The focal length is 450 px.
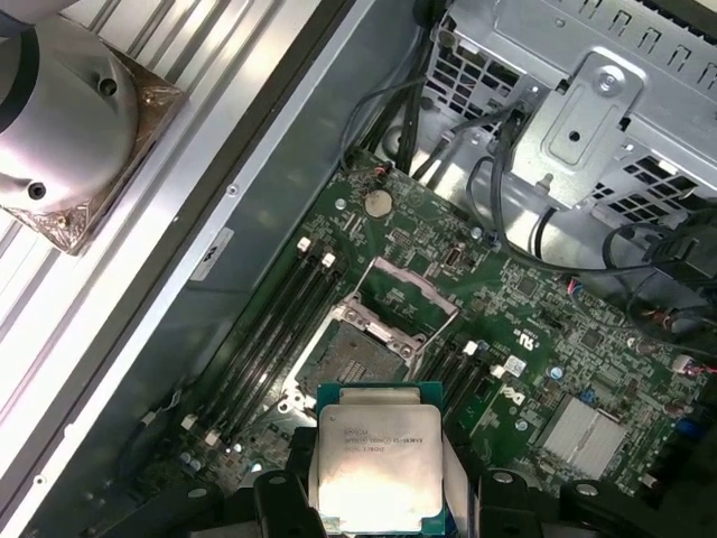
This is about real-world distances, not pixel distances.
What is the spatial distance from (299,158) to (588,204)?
0.227 meters

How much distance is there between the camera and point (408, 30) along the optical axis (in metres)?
0.292

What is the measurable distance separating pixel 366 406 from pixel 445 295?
0.179m

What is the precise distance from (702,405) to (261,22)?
1.450 feet

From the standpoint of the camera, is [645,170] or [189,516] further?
[645,170]

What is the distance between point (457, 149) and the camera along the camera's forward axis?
341 mm

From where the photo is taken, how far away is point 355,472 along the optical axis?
15.2cm

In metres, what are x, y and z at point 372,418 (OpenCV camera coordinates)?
(0.006, 0.050, 0.154)

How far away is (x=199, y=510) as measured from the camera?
0.098 m

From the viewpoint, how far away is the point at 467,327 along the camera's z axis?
319 millimetres

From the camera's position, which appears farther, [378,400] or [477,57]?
[477,57]

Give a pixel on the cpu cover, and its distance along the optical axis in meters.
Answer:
(417, 283), 0.314 meters

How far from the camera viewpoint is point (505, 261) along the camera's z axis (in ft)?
1.053

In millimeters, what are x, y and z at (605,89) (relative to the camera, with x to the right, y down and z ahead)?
(138, -102, 243)

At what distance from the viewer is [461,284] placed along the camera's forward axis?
321 mm

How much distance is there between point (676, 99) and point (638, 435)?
222 mm

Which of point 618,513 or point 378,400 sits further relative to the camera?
point 378,400

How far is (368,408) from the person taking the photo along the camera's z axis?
15.5 cm
